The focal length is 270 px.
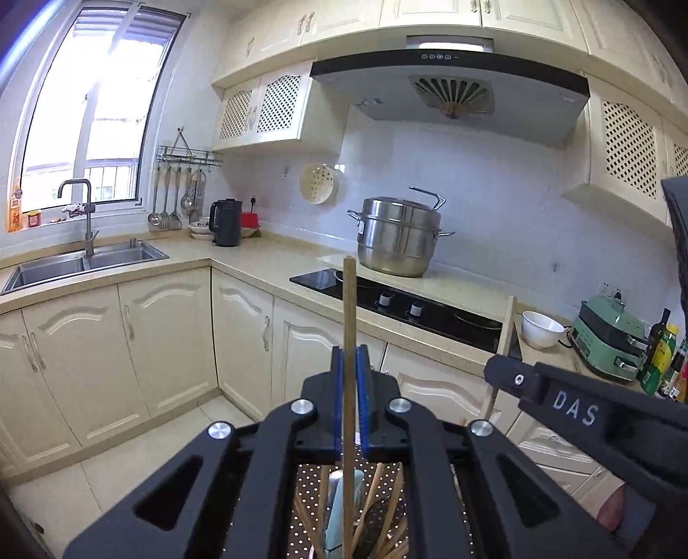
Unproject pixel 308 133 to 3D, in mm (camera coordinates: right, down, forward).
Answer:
(-165, -686, 1025)

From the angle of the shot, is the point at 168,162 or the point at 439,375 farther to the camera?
the point at 168,162

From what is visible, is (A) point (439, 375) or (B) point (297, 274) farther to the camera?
(B) point (297, 274)

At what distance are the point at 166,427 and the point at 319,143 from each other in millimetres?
1551

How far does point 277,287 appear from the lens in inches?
32.54

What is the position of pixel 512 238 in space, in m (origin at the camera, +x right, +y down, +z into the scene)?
(0.685, -0.205, 0.922)

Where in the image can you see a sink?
(86, 260)

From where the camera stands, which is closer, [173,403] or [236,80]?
[173,403]

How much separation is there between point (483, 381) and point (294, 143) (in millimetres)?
1194

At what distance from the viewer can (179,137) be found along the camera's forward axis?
1.11m

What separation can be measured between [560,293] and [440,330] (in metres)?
0.68

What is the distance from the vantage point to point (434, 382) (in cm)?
62.0

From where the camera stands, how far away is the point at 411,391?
0.66 meters

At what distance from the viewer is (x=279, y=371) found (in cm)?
92.7

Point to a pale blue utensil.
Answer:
[338,512]

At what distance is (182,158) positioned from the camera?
3.866ft

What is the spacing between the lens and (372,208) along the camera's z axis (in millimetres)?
834

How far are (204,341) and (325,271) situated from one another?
665 mm

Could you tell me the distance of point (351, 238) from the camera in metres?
1.32
